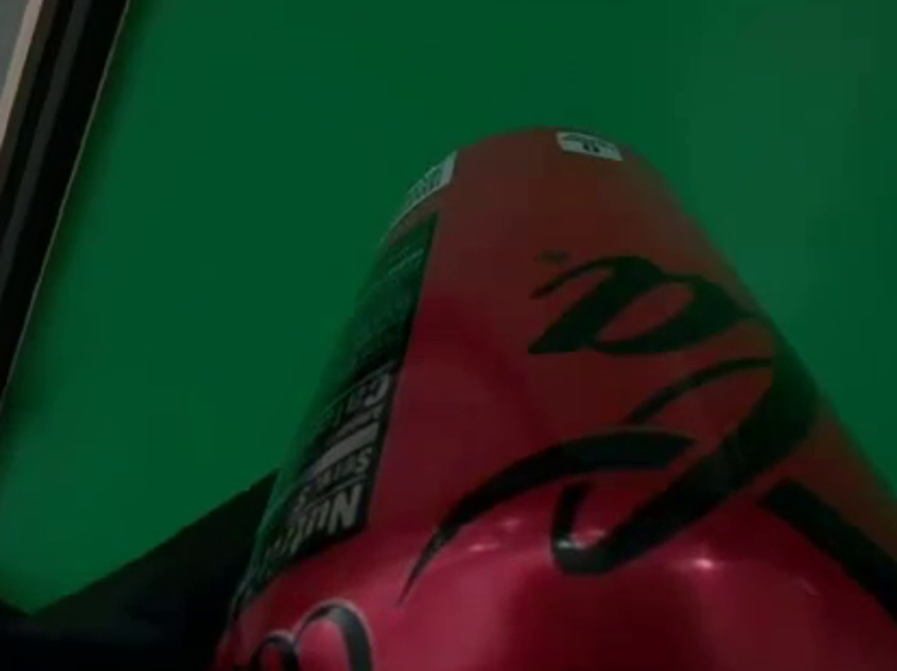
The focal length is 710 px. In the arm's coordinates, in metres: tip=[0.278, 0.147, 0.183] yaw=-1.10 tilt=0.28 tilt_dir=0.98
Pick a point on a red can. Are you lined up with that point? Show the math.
Red can: pixel (596, 556)
Spot straight below the gripper: (528, 489)
Gap right in the picture ≈ 0.007 m
Gap up in the picture ≈ 0.011 m (measured in the arm's xy plane; from this camera angle, the point appears below the landing spot)
Picture right, in the arm's axes = (cos(yaw), sin(yaw)) = (cos(-1.10), sin(-1.10)) = (0.454, -0.891)
Picture up, in the arm's axes = (-sin(yaw), cos(yaw)) = (0.891, 0.454)
Move = gap right × picture right + gap up × picture up = 0.007 × (0.454, -0.891) + 0.011 × (0.891, 0.454) = (0.013, -0.001) m
Target = tip + move = (0.278, 0.147) + (0.013, -0.001) = (0.291, 0.146) m
Distance to move = √(0.013² + (-0.001)²) = 0.013 m
Lined up (within 0.02 m)? 0.013 < 0.02, so yes
